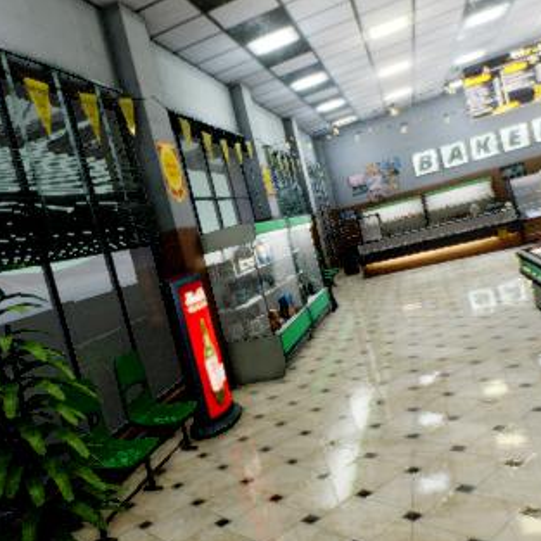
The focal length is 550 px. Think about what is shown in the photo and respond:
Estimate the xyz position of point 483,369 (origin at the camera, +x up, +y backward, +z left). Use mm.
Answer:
(-1032, -6085, -2096)

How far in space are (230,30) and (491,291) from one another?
20.1 feet

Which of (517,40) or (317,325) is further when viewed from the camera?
(517,40)

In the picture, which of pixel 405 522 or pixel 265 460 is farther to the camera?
pixel 265 460

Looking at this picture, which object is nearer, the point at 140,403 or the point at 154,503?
the point at 154,503

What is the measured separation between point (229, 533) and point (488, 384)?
10.1 ft

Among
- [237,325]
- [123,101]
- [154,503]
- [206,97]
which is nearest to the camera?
[154,503]

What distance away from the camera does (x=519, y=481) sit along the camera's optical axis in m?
3.70

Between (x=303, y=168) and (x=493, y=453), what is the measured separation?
13161 millimetres

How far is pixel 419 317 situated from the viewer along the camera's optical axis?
9424 millimetres

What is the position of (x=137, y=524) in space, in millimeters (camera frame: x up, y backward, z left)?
(-1927, -3967, 1015)

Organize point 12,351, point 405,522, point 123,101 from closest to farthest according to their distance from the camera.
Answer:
point 12,351 < point 405,522 < point 123,101

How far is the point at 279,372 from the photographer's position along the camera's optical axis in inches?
289

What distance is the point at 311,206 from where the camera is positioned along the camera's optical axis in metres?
16.6

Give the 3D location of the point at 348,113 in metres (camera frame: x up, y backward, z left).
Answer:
(4.93, -18.61, -2.26)

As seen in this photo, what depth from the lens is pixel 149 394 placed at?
5.20m

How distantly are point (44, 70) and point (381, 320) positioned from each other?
679cm

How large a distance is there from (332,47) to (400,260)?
6918mm

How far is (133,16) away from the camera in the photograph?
6924 mm

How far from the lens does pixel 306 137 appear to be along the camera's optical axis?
799 inches

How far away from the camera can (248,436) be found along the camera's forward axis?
5428mm

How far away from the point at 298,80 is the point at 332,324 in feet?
18.4

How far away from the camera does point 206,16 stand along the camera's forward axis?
7.80m
